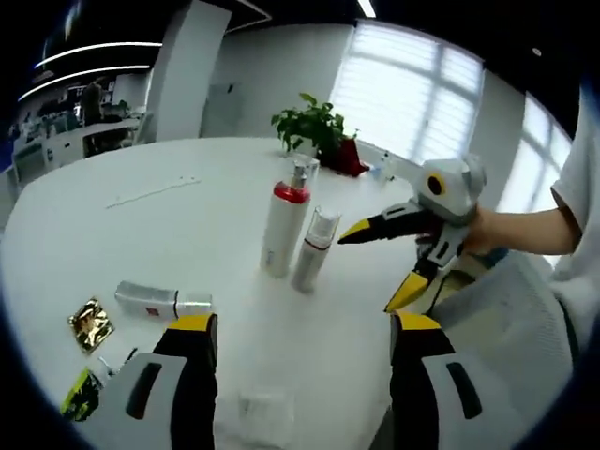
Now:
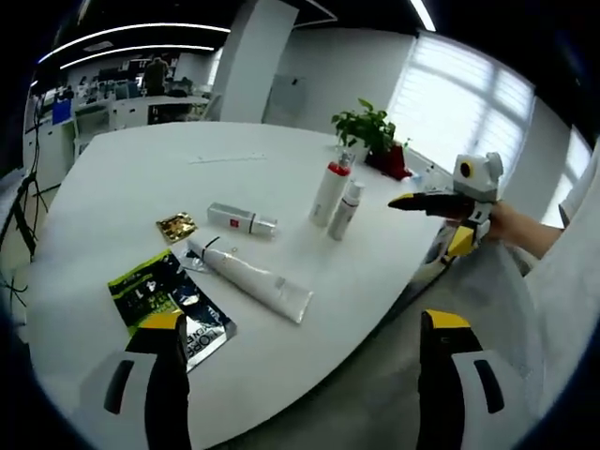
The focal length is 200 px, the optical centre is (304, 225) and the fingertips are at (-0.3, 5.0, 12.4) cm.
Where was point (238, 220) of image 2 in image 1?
[156, 307]
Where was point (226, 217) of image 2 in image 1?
[139, 304]
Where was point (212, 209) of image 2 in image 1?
[119, 295]
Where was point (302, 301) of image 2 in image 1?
[283, 419]
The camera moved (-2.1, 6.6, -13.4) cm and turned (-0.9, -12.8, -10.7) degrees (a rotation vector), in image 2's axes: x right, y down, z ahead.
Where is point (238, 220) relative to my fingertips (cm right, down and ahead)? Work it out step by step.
In image 1: (156, 307)
Lens distortion: too large to triangulate
Depth by eye ~ 32.3 cm
Right of the camera ~ -11.1 cm
Down from the camera ~ -0.8 cm
Offset = (right, down, depth) - fingertips = (-11.1, -0.8, 32.3) - (-0.3, 5.0, 12.4) = (-10.8, -5.8, 19.9) cm
If I closed now, would that point be between the fingertips? no
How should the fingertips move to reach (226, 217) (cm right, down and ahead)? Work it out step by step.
In image 1: (139, 304)
Lens distortion: too large to triangulate
Depth by eye ~ 31.8 cm
Right of the camera ~ -13.1 cm
Down from the camera ~ -1.4 cm
Offset = (right, down, depth) - fingertips = (-13.1, -1.4, 31.8) - (-0.3, 5.0, 12.4) = (-12.8, -6.4, 19.4) cm
If I closed now, would that point be between the fingertips? no
